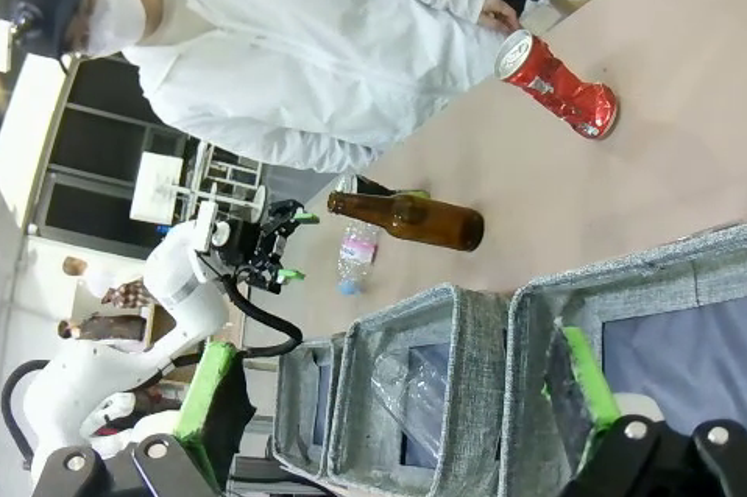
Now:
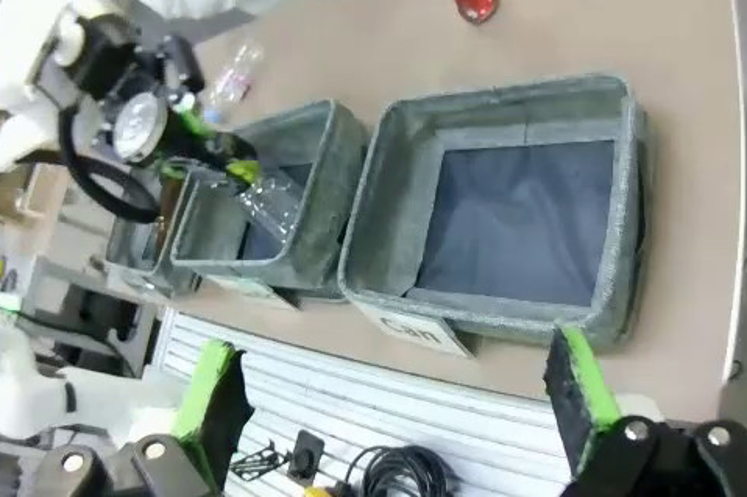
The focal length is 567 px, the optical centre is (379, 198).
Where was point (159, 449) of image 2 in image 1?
on the gripper
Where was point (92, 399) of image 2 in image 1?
out of view
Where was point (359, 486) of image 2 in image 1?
out of view
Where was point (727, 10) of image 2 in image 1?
out of view
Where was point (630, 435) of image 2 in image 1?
on the gripper
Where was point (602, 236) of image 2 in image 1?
out of view
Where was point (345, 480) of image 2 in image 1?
out of view
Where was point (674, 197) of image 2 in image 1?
out of view
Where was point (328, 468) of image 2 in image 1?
out of view
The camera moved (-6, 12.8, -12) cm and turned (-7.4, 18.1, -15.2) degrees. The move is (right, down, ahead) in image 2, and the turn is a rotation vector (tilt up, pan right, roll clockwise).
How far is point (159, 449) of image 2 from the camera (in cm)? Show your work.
In image 1: it moves with the camera, so can't triangulate
Depth ≈ 9.2 cm
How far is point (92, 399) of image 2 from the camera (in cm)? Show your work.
In image 1: out of view, so can't triangulate
Depth ≈ 92.4 cm
